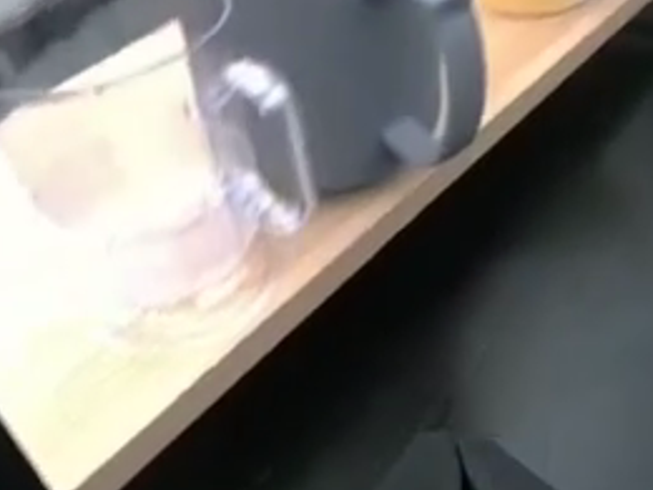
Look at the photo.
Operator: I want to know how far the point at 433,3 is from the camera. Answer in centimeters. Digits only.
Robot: 24.1
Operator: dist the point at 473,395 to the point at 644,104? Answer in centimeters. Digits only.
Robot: 21.9
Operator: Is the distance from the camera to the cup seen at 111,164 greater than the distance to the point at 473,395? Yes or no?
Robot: no
